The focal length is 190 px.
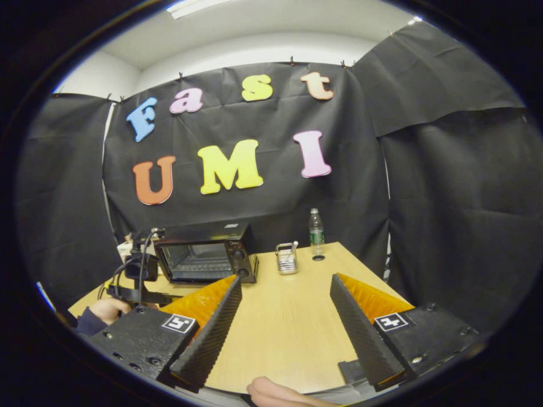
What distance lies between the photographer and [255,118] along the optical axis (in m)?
0.952

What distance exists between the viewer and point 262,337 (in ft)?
1.007

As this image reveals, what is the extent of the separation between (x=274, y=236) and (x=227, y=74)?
124.2 cm

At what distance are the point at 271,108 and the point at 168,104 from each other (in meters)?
0.708

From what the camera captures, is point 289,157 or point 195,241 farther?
point 289,157

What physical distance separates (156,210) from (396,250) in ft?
4.853

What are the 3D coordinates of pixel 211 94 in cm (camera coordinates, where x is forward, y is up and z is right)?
(92.3, 79.9, -40.1)

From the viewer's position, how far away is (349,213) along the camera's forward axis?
0.957 meters

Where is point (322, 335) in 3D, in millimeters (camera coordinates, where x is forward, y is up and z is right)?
(287, -331, 107)

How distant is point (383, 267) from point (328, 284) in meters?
0.759

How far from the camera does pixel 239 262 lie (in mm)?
556

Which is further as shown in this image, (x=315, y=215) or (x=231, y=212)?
(x=231, y=212)

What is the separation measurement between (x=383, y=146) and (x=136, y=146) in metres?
1.543

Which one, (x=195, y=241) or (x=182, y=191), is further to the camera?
(x=182, y=191)

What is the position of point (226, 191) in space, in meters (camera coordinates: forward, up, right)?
(0.982, 0.073, -0.250)

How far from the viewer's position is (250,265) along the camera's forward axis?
55.9cm

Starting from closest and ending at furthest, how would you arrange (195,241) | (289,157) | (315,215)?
(195,241) → (315,215) → (289,157)

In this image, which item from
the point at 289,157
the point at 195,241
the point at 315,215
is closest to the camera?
the point at 195,241

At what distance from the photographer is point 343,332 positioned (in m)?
0.280

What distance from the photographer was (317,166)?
0.950 m

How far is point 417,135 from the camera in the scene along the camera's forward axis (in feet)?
1.966

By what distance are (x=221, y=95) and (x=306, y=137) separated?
628mm

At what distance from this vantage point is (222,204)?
3.230 ft
